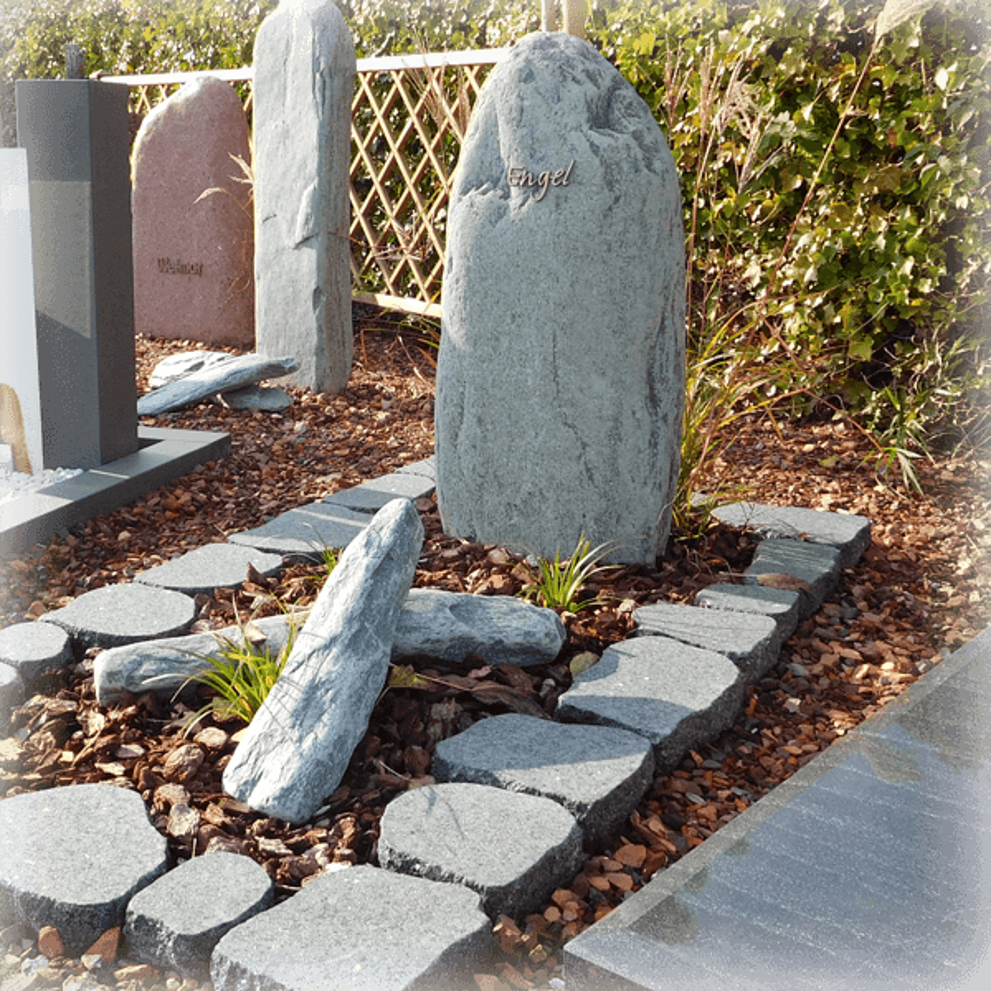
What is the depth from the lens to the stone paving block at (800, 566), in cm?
274.1
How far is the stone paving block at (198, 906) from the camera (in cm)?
145.7
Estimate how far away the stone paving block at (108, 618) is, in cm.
235.9
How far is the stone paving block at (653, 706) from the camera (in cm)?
203.9
